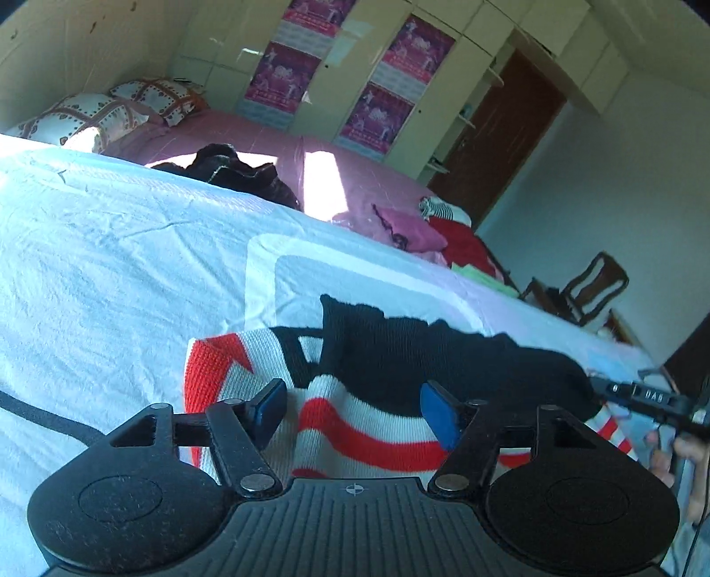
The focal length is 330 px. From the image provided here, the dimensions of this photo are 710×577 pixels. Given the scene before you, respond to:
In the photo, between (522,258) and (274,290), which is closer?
(274,290)

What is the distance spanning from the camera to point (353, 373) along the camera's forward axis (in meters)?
0.199

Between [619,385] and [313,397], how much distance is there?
0.346 metres

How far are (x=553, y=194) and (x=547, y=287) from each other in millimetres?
1115

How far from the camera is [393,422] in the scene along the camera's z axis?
0.186 meters

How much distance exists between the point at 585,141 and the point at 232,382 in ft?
11.645

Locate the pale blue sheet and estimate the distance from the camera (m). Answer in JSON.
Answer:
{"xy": [111, 266], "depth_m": 0.169}

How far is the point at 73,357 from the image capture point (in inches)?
4.72

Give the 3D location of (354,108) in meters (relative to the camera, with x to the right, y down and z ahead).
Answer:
(-0.005, -1.402, 2.056)

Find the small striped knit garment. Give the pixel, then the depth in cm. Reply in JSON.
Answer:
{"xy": [364, 426], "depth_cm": 17.4}

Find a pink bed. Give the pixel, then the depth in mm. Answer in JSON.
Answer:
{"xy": [249, 133], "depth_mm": 1402}

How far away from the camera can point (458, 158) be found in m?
2.865

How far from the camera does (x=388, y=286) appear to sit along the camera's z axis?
308 mm

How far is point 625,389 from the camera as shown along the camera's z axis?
0.887ft

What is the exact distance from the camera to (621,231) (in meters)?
1.986

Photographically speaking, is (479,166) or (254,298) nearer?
(254,298)

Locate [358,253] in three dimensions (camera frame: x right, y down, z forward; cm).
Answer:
(0.3, -5.3, 32.7)

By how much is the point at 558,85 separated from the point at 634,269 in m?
1.919

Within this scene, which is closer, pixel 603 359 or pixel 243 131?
pixel 603 359

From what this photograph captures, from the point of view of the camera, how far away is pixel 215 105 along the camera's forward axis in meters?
1.843
